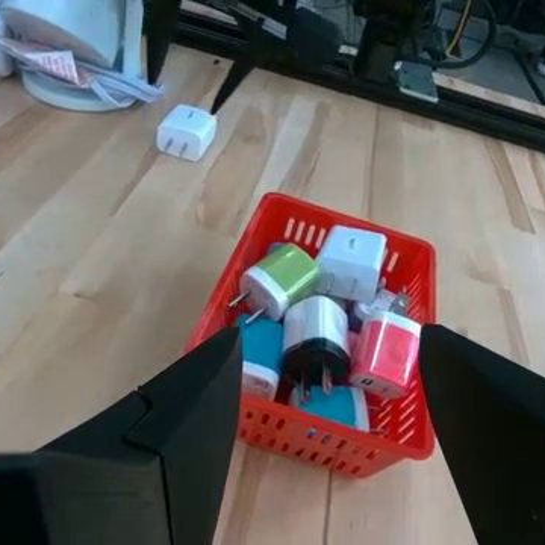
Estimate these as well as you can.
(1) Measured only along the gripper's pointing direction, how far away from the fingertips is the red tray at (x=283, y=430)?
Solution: 84 mm.
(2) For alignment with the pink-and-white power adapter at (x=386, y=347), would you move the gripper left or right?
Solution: Right.
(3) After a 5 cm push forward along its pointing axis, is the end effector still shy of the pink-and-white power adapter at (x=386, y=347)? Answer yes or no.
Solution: Yes.
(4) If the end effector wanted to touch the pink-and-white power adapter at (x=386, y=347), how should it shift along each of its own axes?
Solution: Right by 33 mm, down by 65 mm and forward by 116 mm.
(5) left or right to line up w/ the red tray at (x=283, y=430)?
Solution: Left.
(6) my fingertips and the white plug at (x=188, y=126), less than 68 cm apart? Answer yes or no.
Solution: Yes.
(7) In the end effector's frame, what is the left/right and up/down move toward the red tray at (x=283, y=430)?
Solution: Left by 16 mm and down by 89 mm.
